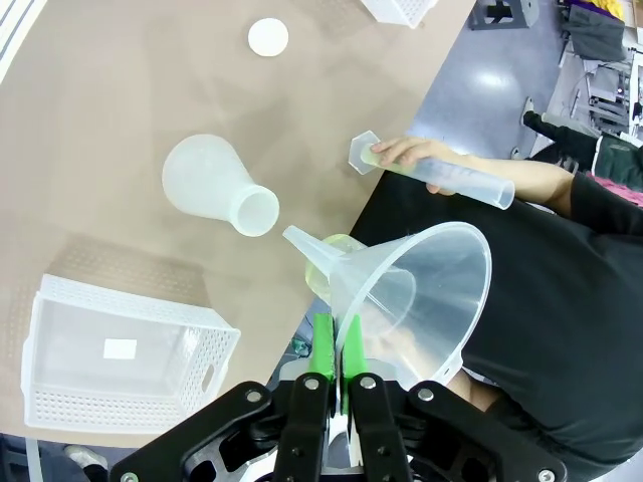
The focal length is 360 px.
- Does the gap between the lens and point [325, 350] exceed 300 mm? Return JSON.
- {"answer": false}
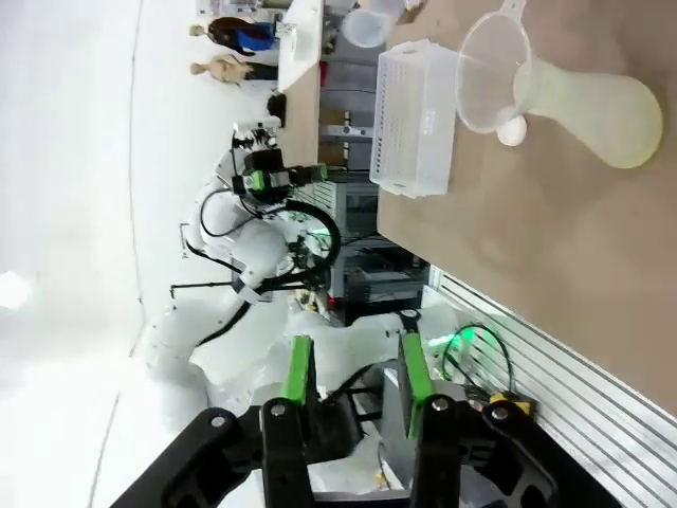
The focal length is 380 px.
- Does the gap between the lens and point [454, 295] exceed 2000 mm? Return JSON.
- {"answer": false}
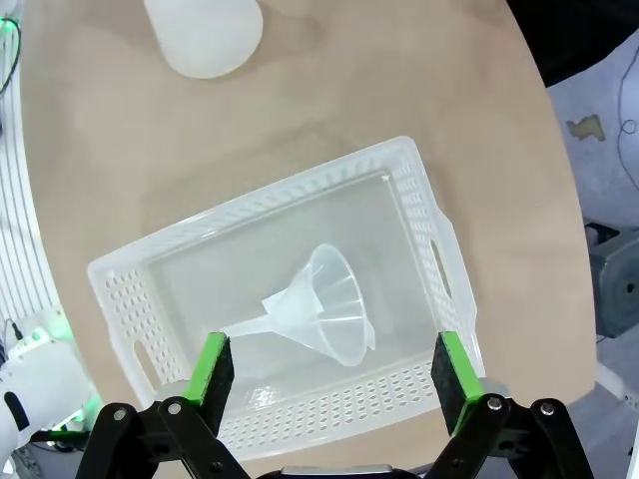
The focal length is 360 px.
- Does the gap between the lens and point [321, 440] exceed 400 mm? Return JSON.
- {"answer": false}
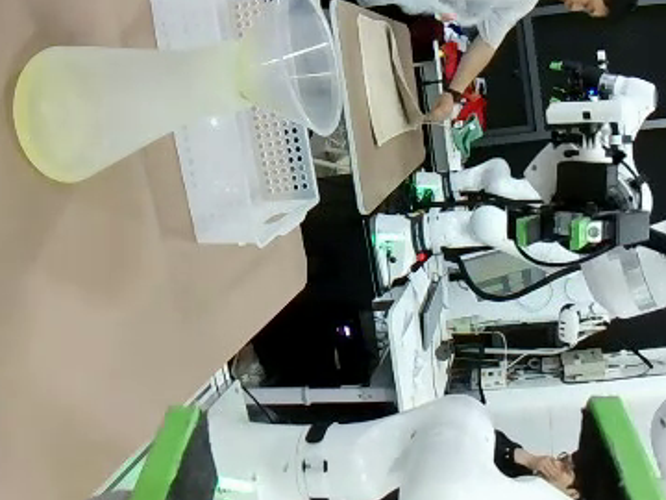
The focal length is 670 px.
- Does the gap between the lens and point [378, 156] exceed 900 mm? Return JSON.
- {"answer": true}
